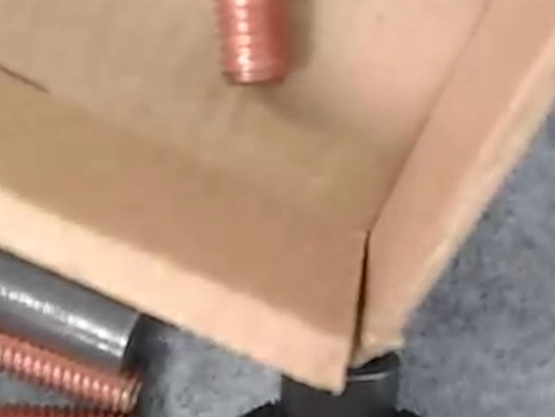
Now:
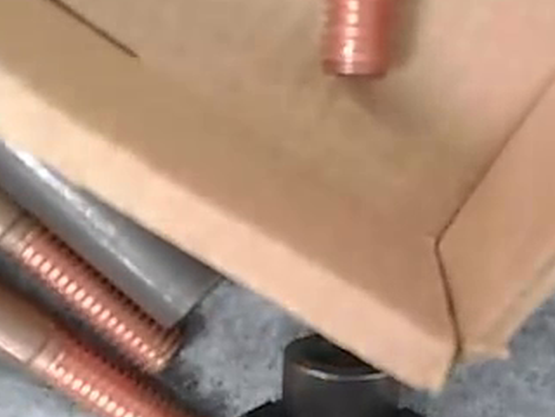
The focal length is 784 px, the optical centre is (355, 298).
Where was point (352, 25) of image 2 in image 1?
[244, 33]
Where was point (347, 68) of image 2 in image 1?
[245, 77]
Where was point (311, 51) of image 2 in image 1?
[214, 63]
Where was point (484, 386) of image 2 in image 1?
[453, 369]
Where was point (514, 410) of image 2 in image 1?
[486, 390]
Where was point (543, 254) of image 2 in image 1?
[430, 233]
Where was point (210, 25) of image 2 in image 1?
[118, 49]
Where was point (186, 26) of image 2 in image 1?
[95, 54]
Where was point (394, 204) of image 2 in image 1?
[327, 200]
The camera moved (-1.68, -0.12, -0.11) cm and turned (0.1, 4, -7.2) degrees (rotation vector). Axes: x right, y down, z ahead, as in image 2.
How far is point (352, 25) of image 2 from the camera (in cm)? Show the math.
In image 1: (244, 33)
Lens distortion: small
Corrected for the turn = (244, 33) rotated by (-0.1, -4, 7.2) degrees = (222, 16)
Parallax in x = 222 - 352 = -130 px
Pixels from centre = 222 - 355 = -133 px
Depth = (focal length × move right - pixels from centre × move ahead) / parallax = (784 × (-1.68) - (-133) × (-0.11)) / (-130) = (-1317.12 - 14.63) / (-130) = -1331.75 / (-130) = 10.2 cm
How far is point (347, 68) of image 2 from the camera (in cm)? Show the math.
In image 1: (245, 77)
Lens distortion: small
Corrected for the turn = (245, 77) rotated by (-0.1, -4, 7.2) degrees = (218, 60)
Parallax in x = 218 - 347 = -129 px
Pixels from centre = 218 - 355 = -137 px
Depth = (focal length × move right - pixels from centre × move ahead) / parallax = (784 × (-1.68) - (-137) × (-0.11)) / (-129) = (-1317.12 - 15.07) / (-129) = -1332.19 / (-129) = 10.3 cm
